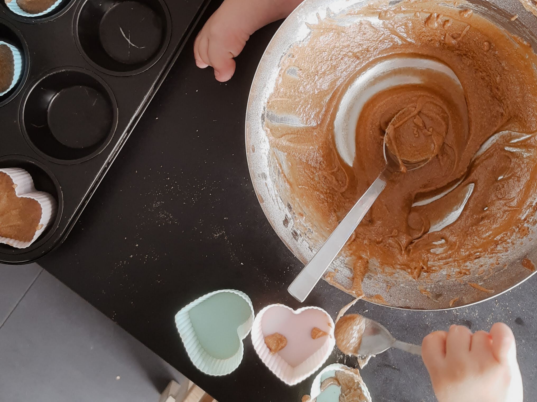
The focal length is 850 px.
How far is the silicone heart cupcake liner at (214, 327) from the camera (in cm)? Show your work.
Edge pixels: (214, 291), (214, 376)
Real size parallel to the image plane ≈ 6.2 cm
Size in the image = 376 − 291 = 85 px
Depth = focal length × real size ÷ size in the image = 850 × 6.2 ÷ 85 = 62.0 cm
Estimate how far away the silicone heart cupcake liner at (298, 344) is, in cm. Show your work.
Edge pixels: (252, 344), (335, 344)
Real size parallel to the image plane ≈ 5.9 cm
Size in the image = 335 − 252 = 83 px
Depth = focal length × real size ÷ size in the image = 850 × 5.9 ÷ 83 = 60.4 cm
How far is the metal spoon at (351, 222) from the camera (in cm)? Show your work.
Edge pixels: (423, 142), (288, 292)
Real size parallel to the image plane ≈ 13.2 cm
Size in the image = √((423 − 288)² + (292 − 142)²) = 202 px
Depth = focal length × real size ÷ size in the image = 850 × 13.2 ÷ 202 = 55.5 cm
